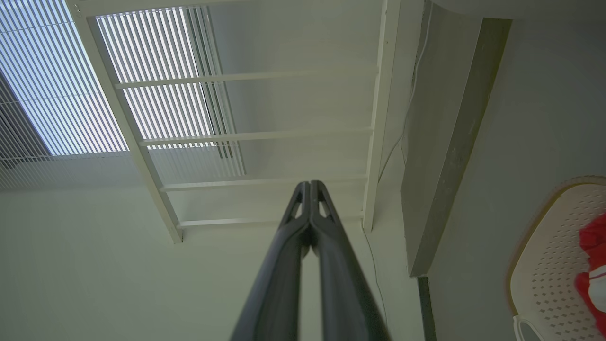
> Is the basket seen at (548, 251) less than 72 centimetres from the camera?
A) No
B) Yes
B) Yes
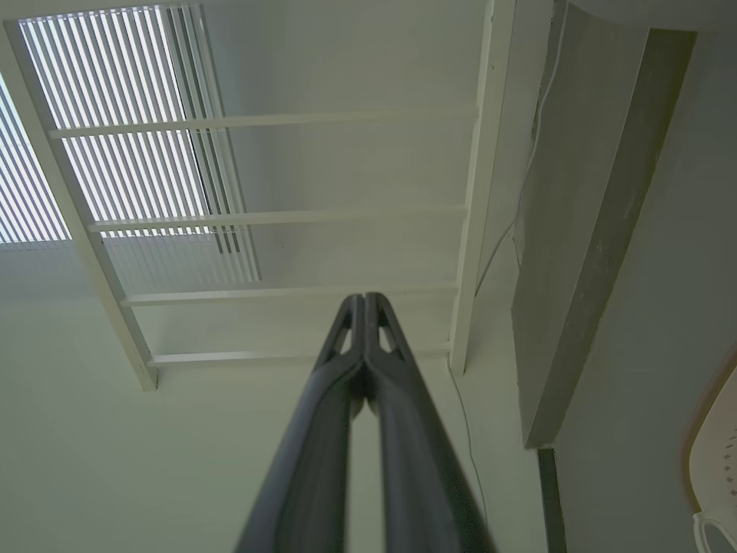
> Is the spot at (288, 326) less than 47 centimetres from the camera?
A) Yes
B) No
B) No
